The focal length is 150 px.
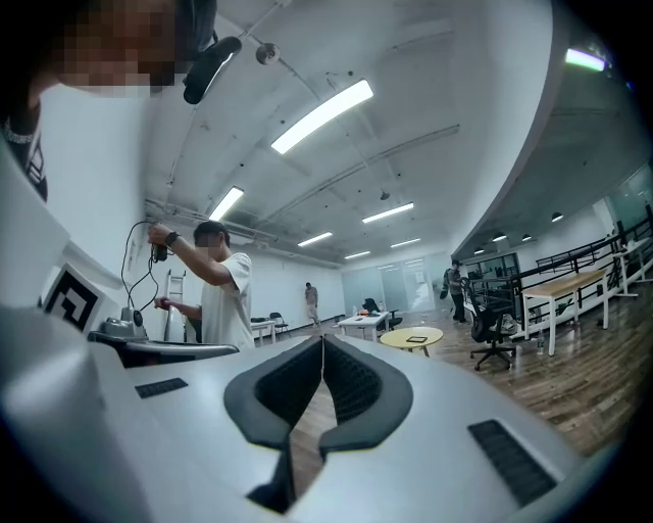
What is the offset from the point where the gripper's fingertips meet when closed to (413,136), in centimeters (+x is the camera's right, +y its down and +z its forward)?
(150.8, -213.0, 187.0)

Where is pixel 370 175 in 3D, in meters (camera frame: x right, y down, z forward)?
(1.055, -1.928, 3.197)

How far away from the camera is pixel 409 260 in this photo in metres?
6.414

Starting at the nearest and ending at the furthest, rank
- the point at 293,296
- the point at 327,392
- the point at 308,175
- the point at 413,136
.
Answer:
the point at 327,392
the point at 413,136
the point at 308,175
the point at 293,296

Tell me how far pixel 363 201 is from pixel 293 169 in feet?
7.922

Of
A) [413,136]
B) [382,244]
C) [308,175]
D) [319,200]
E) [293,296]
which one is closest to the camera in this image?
[413,136]

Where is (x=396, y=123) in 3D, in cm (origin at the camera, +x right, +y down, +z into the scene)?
(110.3, -210.1, 178.7)

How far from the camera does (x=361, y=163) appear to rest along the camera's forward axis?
8.187 feet

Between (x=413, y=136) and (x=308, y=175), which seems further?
(x=308, y=175)

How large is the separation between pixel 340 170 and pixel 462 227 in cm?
360.7

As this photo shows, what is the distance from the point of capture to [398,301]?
21.200 feet

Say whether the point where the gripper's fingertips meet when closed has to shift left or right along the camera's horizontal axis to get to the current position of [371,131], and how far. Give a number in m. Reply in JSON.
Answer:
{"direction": "right", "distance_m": 0.738}

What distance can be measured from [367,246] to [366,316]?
5.482 m

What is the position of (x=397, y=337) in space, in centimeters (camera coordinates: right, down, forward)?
(70.6, 76.2, 132.4)

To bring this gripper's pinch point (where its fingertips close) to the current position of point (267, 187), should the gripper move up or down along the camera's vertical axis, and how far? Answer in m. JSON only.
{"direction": "up", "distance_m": 1.569}

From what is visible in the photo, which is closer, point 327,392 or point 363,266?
point 327,392

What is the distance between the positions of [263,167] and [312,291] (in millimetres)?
4761

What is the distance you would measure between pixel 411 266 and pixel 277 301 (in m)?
5.799

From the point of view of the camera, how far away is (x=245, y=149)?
74.78 inches

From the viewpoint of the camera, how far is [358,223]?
18.684ft

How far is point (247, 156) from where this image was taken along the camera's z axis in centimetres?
213.5

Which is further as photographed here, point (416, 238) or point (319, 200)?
point (416, 238)

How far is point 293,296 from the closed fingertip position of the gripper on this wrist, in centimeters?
592.3

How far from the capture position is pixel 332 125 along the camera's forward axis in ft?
6.000

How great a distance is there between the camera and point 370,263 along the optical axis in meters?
7.414

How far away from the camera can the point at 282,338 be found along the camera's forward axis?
427.9 centimetres

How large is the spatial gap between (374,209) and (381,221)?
0.989m
